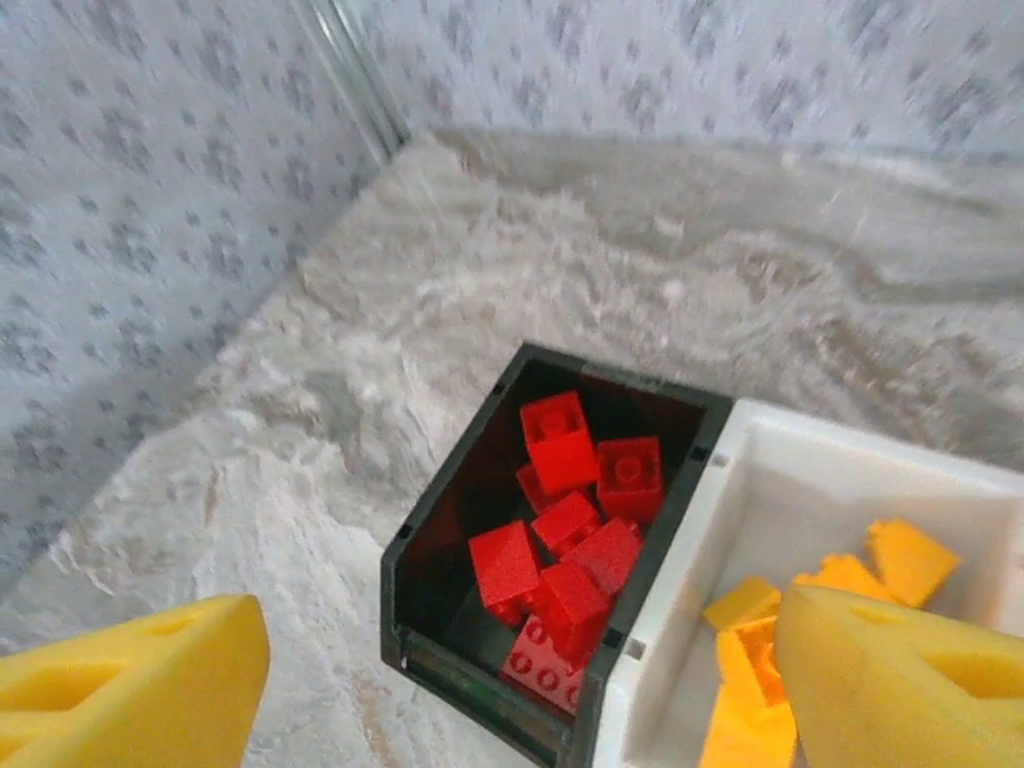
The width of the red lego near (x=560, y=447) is 3 cm.
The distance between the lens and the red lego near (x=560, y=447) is 33 cm.
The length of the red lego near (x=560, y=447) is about 5 cm.
